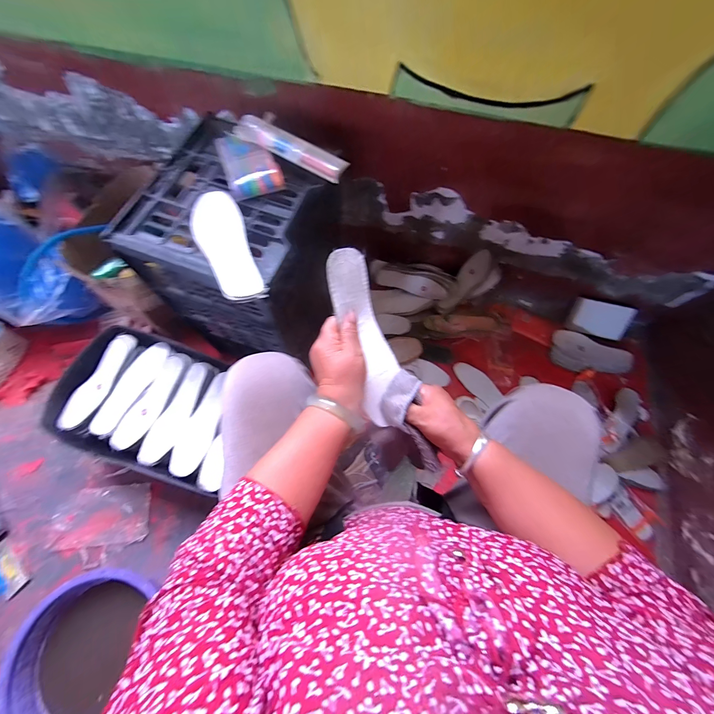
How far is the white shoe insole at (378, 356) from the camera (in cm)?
36.7
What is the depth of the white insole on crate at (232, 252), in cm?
45.3
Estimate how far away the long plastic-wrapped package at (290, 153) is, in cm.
52.7
